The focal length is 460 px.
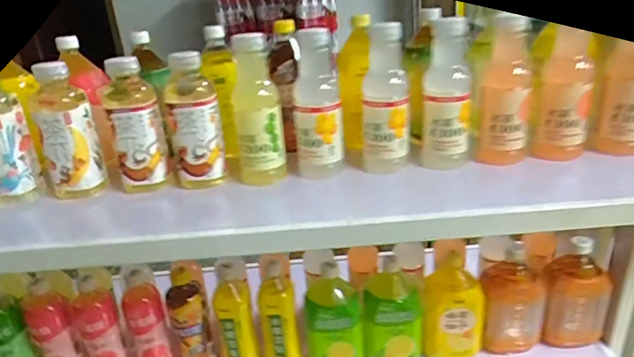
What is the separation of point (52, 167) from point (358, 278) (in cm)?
56.4

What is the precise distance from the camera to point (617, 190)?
0.703m

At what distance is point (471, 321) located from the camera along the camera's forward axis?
0.783m

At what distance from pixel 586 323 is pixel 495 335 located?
160mm

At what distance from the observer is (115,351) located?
0.806 metres

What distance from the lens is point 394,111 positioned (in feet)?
1.934

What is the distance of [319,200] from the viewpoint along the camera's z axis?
2.265ft

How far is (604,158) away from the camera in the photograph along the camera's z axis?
2.206 ft

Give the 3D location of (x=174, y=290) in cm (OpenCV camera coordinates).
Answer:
(-23.2, 18.3, 74.8)

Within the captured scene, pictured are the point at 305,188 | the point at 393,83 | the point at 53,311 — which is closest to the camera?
the point at 393,83

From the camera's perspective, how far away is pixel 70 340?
0.773 meters

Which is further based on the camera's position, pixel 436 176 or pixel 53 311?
pixel 53 311

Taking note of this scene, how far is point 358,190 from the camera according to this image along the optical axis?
0.702 meters

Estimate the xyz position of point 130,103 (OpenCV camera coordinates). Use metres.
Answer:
(-0.247, -0.100, 0.607)

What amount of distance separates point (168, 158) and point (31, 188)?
19.7 centimetres

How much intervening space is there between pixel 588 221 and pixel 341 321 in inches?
15.86

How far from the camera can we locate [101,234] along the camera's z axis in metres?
0.689

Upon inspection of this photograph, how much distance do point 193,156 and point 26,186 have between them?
246 millimetres

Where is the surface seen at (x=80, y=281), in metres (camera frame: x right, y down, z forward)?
(-0.382, 0.167, 0.742)

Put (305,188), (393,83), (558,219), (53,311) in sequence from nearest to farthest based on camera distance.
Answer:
(558,219) < (393,83) < (305,188) < (53,311)

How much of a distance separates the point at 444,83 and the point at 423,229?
25.0 cm

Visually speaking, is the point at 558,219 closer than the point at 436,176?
Yes

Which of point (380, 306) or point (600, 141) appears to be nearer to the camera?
point (600, 141)
